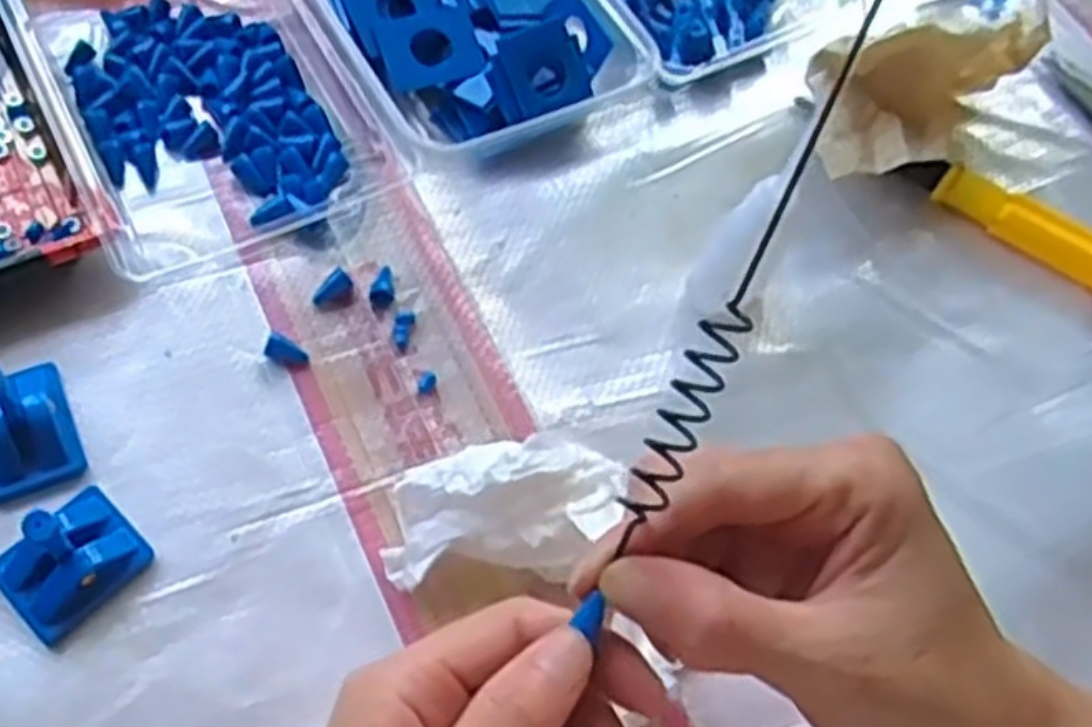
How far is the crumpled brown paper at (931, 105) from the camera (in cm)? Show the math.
Endpoints: (805, 81), (1050, 35)
Physical size ≈ 9.9 cm
Apparent size = sqrt((1050 - 805)^2 + (81 - 35)^2) = 249 px
Focal length ≈ 1080 px
Depth = focal length * physical size / apparent size = 1080 * 9.9 / 249 = 42.9 cm
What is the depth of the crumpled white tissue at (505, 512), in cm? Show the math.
Endpoints: (389, 497), (626, 488)
Physical size ≈ 7.7 cm
Apparent size = sqrt((626 - 389)^2 + (497 - 488)^2) = 237 px
Depth = focal length * physical size / apparent size = 1080 * 7.7 / 237 = 35.1 cm
